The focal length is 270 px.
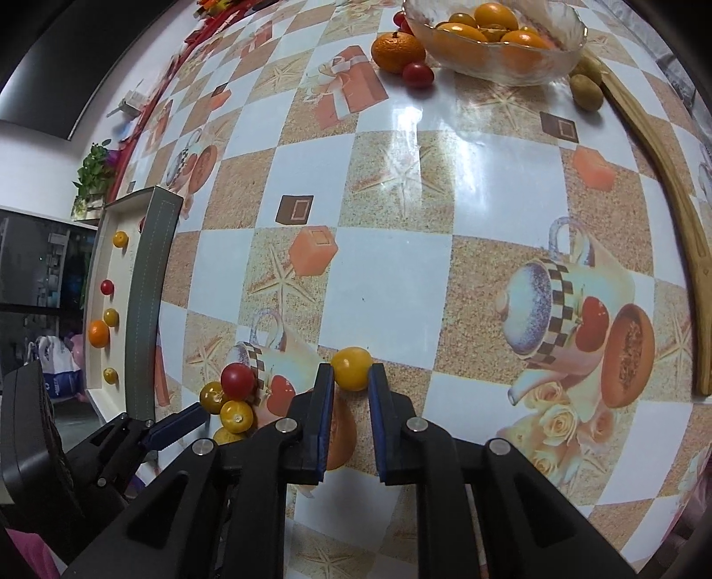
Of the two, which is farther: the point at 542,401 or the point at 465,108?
the point at 465,108

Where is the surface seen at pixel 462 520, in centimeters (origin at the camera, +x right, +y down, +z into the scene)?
(2.3, 4.3, 3.8)

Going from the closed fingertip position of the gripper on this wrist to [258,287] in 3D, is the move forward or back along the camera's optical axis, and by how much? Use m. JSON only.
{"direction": "forward", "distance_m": 0.039}

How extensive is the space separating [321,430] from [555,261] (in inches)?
4.91

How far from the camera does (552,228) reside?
0.341 ft

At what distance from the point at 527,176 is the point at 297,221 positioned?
5.36 inches

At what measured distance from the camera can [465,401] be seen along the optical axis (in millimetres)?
116

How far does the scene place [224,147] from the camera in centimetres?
20.1

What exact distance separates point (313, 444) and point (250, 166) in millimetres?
197

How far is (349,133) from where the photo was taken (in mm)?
151

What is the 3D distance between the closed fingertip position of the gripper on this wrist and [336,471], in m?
0.062

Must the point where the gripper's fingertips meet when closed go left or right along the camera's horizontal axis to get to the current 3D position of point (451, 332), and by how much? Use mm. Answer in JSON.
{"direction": "right", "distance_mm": 47}

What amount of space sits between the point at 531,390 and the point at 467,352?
38mm

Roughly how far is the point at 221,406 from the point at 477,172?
207 mm

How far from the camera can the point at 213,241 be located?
0.626 feet

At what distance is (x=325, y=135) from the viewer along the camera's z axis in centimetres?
15.8

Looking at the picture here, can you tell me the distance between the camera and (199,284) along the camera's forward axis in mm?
194

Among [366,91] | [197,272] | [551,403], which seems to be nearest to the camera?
[551,403]

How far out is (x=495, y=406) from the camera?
11.0 cm

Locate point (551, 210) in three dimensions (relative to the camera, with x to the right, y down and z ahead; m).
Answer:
(0.102, -0.047, 0.104)

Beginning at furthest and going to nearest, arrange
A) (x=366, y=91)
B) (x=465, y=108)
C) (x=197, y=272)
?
1. (x=197, y=272)
2. (x=366, y=91)
3. (x=465, y=108)

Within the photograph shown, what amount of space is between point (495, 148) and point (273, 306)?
0.159 meters

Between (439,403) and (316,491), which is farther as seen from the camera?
(316,491)

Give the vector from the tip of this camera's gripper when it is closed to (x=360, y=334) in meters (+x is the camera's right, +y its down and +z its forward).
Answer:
(0.004, -0.021, 0.010)

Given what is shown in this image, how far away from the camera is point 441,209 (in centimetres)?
12.7

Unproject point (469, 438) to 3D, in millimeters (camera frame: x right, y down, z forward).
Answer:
(59, 65, 113)
